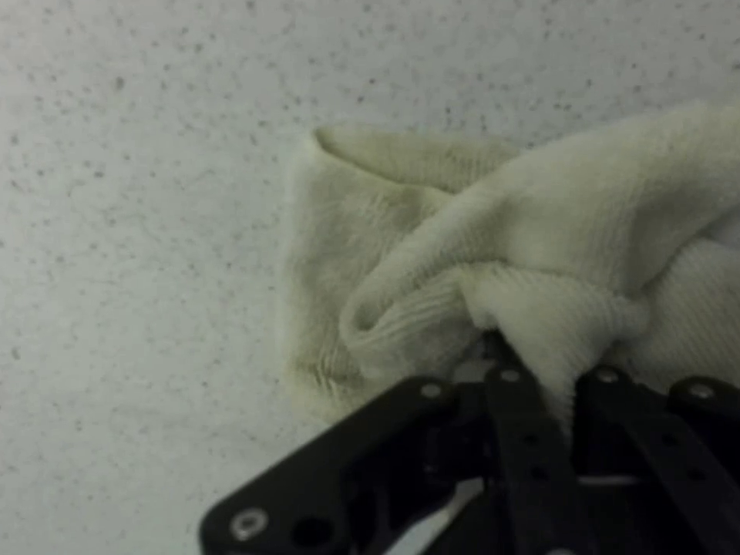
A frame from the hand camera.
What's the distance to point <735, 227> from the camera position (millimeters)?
147 millimeters

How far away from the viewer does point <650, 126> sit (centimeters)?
12.8 centimeters

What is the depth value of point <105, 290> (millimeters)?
182 millimeters

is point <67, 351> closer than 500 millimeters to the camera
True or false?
True

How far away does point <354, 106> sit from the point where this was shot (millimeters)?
143 millimeters

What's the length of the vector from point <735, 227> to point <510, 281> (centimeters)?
6.7 centimeters

